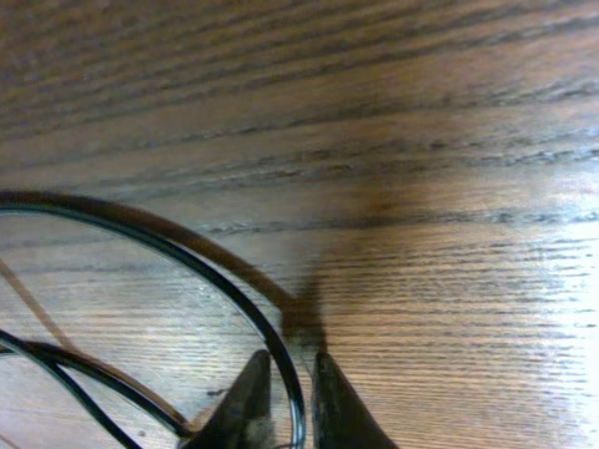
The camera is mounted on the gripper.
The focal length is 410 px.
The depth at the spot at pixel 367,338 is 3.5 inches.
A string stretched from the spot at pixel 107,413 to the spot at pixel 598,215 would measure 6.2 inches.
When the spot at pixel 471,237 and the spot at pixel 107,413 are compared by distance to the camera, the closer is the spot at pixel 471,237.
From the viewpoint of this photo, the spot at pixel 287,383 is 3.8 inches away.
The spot at pixel 598,215 has a depth from the camera of 2.5 inches.
The vector from the spot at pixel 367,338 to the spot at pixel 471,237 has a length of 1.3 inches.
The distance separating the spot at pixel 287,383 and the spot at pixel 522,427 is roughly 2.1 inches.
